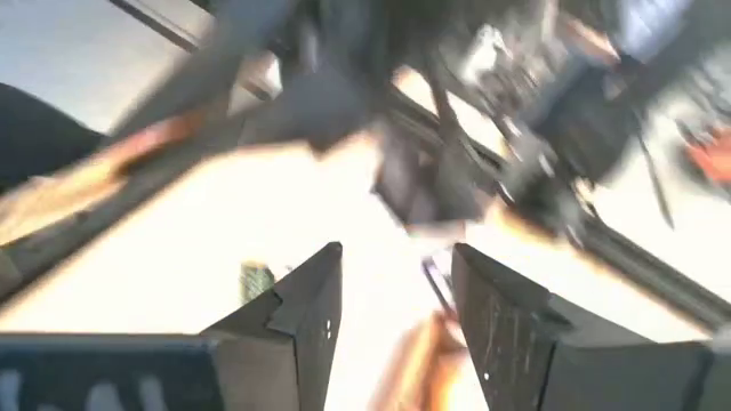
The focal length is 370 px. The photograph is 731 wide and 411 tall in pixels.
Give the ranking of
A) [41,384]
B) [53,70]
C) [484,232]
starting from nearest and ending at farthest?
[41,384] < [484,232] < [53,70]

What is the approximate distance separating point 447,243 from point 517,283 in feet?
1.141

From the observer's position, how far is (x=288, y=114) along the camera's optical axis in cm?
12.5

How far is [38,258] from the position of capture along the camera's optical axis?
0.257 m

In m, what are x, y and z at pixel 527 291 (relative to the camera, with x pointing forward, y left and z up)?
(0.074, -0.033, -0.017)

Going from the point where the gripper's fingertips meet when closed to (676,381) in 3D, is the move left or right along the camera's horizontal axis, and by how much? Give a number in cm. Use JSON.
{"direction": "right", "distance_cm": 2.3}

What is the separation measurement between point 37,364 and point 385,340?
30.7cm

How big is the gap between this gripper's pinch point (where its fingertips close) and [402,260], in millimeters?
277

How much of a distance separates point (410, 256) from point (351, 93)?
281 millimetres

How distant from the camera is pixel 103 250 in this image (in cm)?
28.3

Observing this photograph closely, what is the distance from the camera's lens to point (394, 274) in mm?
367

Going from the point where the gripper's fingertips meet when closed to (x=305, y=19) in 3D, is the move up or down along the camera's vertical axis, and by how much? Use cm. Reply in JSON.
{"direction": "up", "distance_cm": 7.8}

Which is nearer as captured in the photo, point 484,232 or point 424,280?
point 424,280

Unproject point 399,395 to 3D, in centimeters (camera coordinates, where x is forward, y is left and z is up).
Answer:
(29.3, -2.8, -15.1)

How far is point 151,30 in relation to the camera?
5.804 ft

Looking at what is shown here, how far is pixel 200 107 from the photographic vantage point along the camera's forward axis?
4.34 inches

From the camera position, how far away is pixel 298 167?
415 mm

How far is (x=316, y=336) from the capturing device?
2.88 inches

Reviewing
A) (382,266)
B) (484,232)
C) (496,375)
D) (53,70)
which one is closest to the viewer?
(496,375)

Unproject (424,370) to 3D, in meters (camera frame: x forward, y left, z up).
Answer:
(0.314, -0.051, -0.140)

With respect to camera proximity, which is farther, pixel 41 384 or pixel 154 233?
pixel 154 233

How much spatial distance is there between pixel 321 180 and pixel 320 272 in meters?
0.334

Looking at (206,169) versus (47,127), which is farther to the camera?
(47,127)

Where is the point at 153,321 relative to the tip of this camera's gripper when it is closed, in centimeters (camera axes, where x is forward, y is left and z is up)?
(15.5, 16.1, -6.4)

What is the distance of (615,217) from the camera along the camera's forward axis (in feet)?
1.889

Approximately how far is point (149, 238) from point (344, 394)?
0.201 m

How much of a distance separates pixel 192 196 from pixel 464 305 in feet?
1.016
